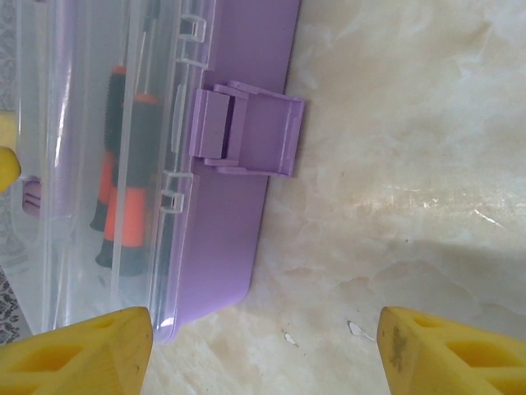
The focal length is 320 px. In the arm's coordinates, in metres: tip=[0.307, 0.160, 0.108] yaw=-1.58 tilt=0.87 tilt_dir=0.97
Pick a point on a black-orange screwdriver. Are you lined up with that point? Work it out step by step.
Black-orange screwdriver: at (141, 148)
Where the gripper would land if lowered vertically: (398, 269)
Error right in the image ~ -0.087 m
Error up in the image ~ 0.060 m
Image right, in the arm's axes = (cos(yaw), sin(yaw)) = (cos(-1.58), sin(-1.58)) = (-0.009, -1.000)
Image up, in the arm's axes = (-sin(yaw), cos(yaw)) = (1.000, -0.009)
Move = error right * image right + error up * image up = -0.087 * (-0.009, -1.000) + 0.060 * (1.000, -0.009) = (0.061, 0.086) m
New position = tip + move = (0.307, 0.160) + (0.061, 0.086) = (0.368, 0.246) m
Length of the move = sqrt(0.061**2 + 0.086**2) = 0.105 m
Lined up (within 0.02 m)? 0.105 >= 0.02, so no
